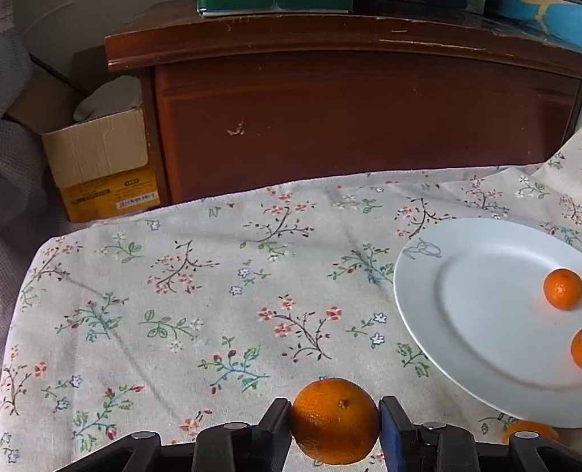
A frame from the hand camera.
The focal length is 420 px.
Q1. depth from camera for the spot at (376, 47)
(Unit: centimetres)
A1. 31.0cm

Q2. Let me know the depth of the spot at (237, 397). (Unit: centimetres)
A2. 22.8cm

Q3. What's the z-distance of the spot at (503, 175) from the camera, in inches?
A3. 16.4in

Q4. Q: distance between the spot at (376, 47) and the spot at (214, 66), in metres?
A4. 0.126m

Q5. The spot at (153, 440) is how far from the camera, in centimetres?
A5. 9.0cm

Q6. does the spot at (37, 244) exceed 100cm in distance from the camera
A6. Nope

